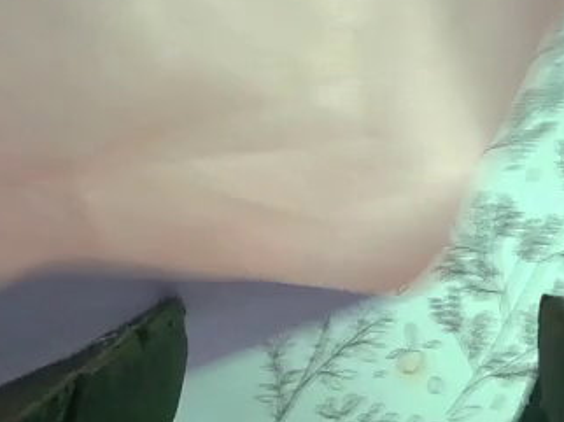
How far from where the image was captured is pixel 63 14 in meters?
0.201

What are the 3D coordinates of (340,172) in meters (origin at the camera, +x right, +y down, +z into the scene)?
(0.019, -0.012, 0.219)

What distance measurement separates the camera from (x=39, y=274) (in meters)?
0.217

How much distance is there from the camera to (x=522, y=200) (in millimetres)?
229

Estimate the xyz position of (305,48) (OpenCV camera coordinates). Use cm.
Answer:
(0.8, -4.9, 21.0)

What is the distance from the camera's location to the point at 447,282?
0.232 meters

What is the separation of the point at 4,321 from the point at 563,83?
0.193 meters

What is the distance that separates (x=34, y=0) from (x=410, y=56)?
0.360 ft

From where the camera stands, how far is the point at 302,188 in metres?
0.219

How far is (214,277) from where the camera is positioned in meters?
0.223

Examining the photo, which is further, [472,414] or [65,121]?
[472,414]

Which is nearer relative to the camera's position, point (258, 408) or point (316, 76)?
point (316, 76)

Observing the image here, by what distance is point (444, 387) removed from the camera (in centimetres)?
24.1

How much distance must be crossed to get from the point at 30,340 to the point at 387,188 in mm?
121

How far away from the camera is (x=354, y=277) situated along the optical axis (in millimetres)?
228

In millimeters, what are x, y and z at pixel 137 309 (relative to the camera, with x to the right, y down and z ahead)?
(-45, 31, 223)

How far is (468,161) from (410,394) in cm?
8.5

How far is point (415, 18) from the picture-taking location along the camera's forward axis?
0.211 m

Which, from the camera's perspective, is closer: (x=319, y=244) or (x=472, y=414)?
(x=319, y=244)

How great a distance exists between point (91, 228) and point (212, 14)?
0.241ft

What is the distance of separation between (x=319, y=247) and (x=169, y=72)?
0.071 meters
